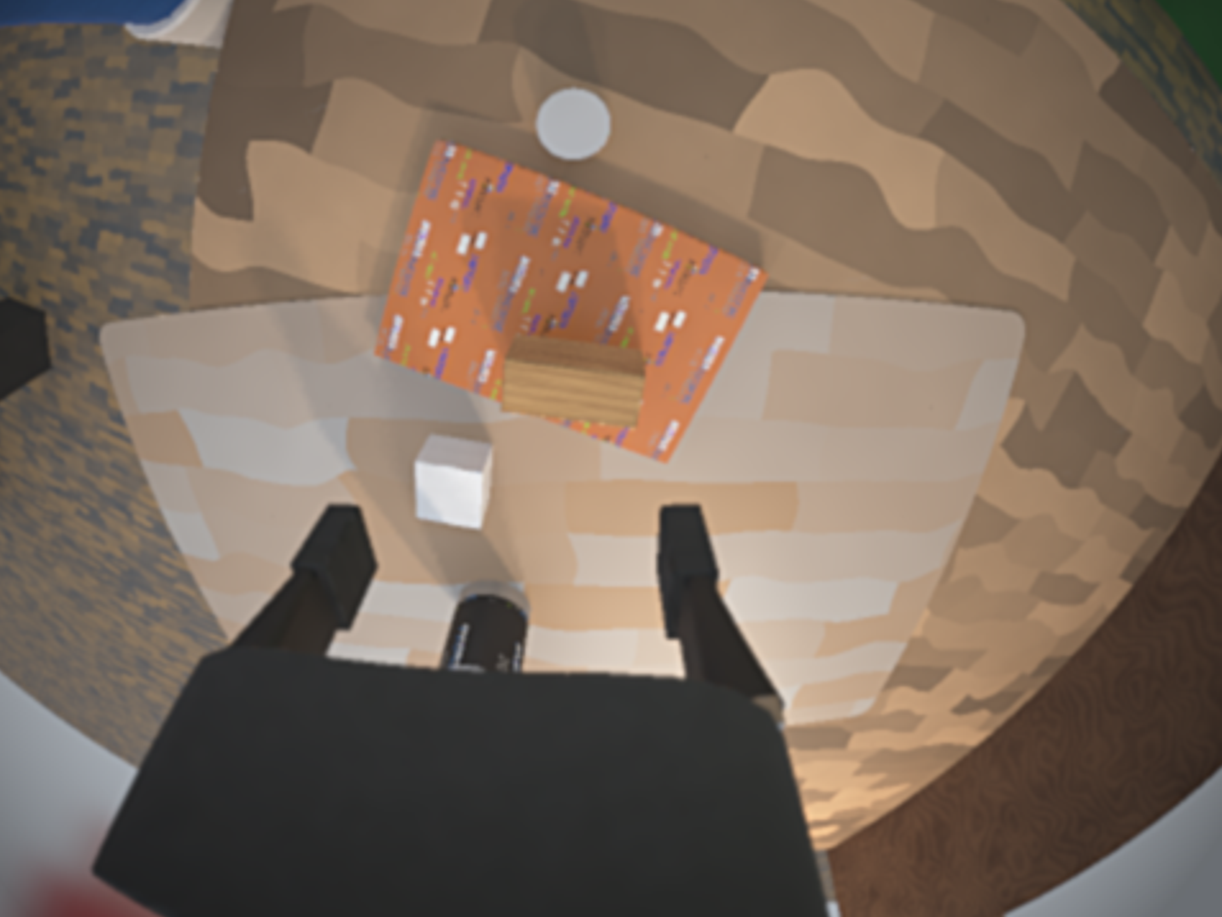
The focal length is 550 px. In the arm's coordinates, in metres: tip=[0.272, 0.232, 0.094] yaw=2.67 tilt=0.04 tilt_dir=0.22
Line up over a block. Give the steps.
Block: at (572, 380)
Going straight down, the gripper lands at: (566, 307)
Error right in the image ≈ 0.005 m
Error up in the image ≈ -0.025 m
Image right, in the arm's axes = (cos(yaw), sin(yaw)) = (cos(2.67), sin(2.67)) = (-0.891, 0.454)
Image up, in the arm's axes = (-sin(yaw), cos(yaw)) = (-0.454, -0.891)
Move = error right × image right + error up × image up = 0.005 × (-0.891, 0.454) + (-0.025) × (-0.454, -0.891) = (0.007, 0.025) m
New position = tip + move = (0.272, 0.232) + (0.007, 0.025) = (0.279, 0.257) m
Distance to move = √(0.007² + 0.025²) = 0.026 m
Lined up already (within 0.02 m)? 0.026 ≥ 0.02, so no
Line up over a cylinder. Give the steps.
Cylinder: at (572, 124)
Going straight down, the gripper lands at: (566, 307)
Error right in the image ≈ 0.007 m
Error up in the image ≈ 0.096 m
Image right, in the arm's axes = (cos(yaw), sin(yaw)) = (cos(2.67), sin(2.67)) = (-0.891, 0.454)
Image up, in the arm's axes = (-sin(yaw), cos(yaw)) = (-0.454, -0.891)
Move = error right × image right + error up × image up = 0.007 × (-0.891, 0.454) + 0.096 × (-0.454, -0.891) = (-0.050, -0.082) m
New position = tip + move = (0.272, 0.232) + (-0.050, -0.082) = (0.222, 0.150) m
Distance to move = √((-0.050)² + (-0.082)²) = 0.096 m
Lined up already (within 0.02 m)? 0.096 ≥ 0.02, so no
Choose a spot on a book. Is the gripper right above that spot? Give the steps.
Book: at (559, 283)
Going straight down, the gripper lands at: (566, 307)
Error right in the image ≈ -0.002 m
Error up in the image ≈ 0.013 m
Image right, in the arm's axes = (cos(yaw), sin(yaw)) = (cos(2.67), sin(2.67)) = (-0.891, 0.454)
Image up, in the arm's axes = (-sin(yaw), cos(yaw)) = (-0.454, -0.891)
Move = error right × image right + error up × image up = -0.002 × (-0.891, 0.454) + 0.013 × (-0.454, -0.891) = (-0.004, -0.012) m
New position = tip + move = (0.272, 0.232) + (-0.004, -0.012) = (0.268, 0.220) m
Distance to move = √((-0.004)² + (-0.012)²) = 0.013 m
Lined up (within 0.02 m)? 0.013 < 0.02, so yes
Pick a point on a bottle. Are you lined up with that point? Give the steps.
Bottle: at (488, 628)
Going straight down, the gripper lands at: (566, 307)
Error right in the image ≈ -0.060 m
Error up in the image ≈ -0.210 m
Image right, in the arm's axes = (cos(yaw), sin(yaw)) = (cos(2.67), sin(2.67)) = (-0.891, 0.454)
Image up, in the arm's axes = (-sin(yaw), cos(yaw)) = (-0.454, -0.891)
Move = error right × image right + error up × image up = -0.060 × (-0.891, 0.454) + (-0.210) × (-0.454, -0.891) = (0.149, 0.160) m
New position = tip + move = (0.272, 0.232) + (0.149, 0.160) = (0.421, 0.392) m
Distance to move = √(0.149² + 0.160²) = 0.219 m
Lined up (within 0.02 m)? 0.219 ≥ 0.02, so no
